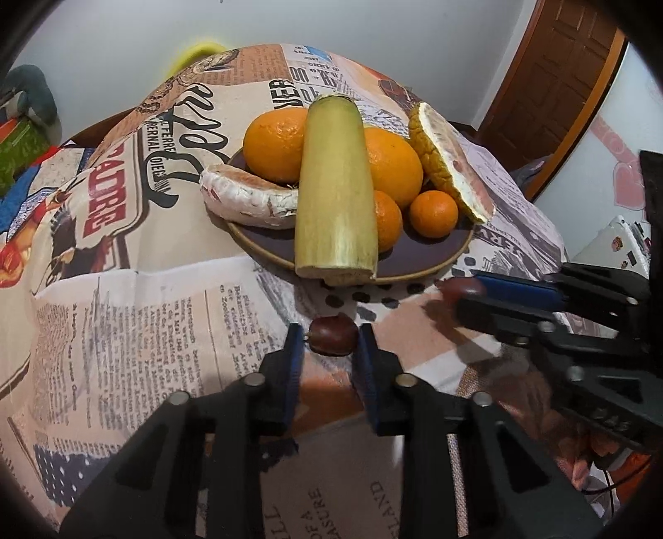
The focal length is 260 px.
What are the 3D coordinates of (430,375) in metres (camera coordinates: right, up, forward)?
(0.051, -0.056, 0.118)

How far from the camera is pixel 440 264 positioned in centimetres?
13.3

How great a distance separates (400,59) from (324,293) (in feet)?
5.534

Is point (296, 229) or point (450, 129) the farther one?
point (450, 129)

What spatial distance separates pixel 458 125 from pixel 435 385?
234.8cm

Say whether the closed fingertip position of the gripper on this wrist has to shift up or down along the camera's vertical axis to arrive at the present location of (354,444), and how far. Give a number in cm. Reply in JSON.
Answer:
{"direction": "down", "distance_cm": 4.5}

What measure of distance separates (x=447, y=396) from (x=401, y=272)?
71mm

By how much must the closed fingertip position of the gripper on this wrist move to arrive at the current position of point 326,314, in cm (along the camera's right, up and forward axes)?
(-0.3, 1.0, 0.3)

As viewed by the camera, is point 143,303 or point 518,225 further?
point 518,225

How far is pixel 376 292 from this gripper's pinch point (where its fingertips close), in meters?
0.037

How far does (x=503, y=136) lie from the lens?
1.525 metres

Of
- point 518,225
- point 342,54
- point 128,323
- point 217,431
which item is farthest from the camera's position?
point 342,54

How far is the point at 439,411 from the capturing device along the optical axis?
61 millimetres

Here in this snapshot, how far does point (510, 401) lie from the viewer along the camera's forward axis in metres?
0.108

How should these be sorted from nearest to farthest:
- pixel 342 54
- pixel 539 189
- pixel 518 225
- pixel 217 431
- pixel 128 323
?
pixel 217 431 < pixel 128 323 < pixel 518 225 < pixel 539 189 < pixel 342 54

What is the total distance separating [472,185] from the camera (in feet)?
0.514

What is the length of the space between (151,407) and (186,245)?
0.304 ft

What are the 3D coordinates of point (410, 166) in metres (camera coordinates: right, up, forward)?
(0.050, 0.065, 0.151)

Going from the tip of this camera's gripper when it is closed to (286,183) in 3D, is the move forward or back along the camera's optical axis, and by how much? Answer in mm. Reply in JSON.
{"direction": "forward", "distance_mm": 44}

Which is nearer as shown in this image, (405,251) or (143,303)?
(143,303)

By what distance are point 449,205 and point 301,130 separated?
0.109 m

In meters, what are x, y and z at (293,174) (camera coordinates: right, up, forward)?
(-0.027, 0.064, 0.165)

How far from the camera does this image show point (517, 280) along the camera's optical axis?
0.111 meters

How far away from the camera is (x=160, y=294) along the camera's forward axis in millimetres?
115

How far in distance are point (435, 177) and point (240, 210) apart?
0.129m

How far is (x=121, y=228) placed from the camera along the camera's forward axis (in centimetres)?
12.5

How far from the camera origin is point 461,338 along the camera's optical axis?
5.23 inches
